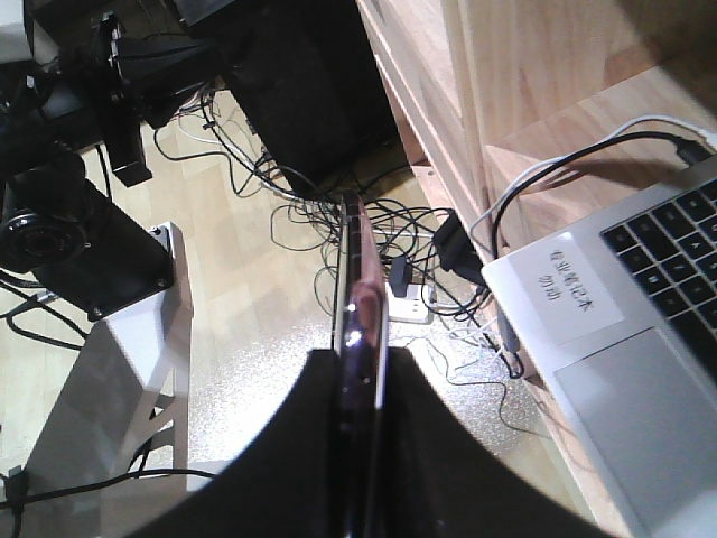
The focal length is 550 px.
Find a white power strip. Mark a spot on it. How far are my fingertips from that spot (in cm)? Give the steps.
Where the fingertips would meet: pixel (357, 389), depth ~ 12.0 cm
White power strip: pixel (409, 308), depth ~ 127.8 cm
Forward = object depth - fingertip depth = 127.8 - 12.0 = 115.8 cm
Right of the fingertips ~ 12.0 cm
Down from the fingertips ~ 10.3 cm
Straight-line distance = sqrt(forward**2 + right**2 + down**2) = sqrt(115.8**2 + 12.0**2 + 10.3**2) = 116.9 cm
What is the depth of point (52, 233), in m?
0.412
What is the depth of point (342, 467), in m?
0.073
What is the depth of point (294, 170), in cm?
150.2
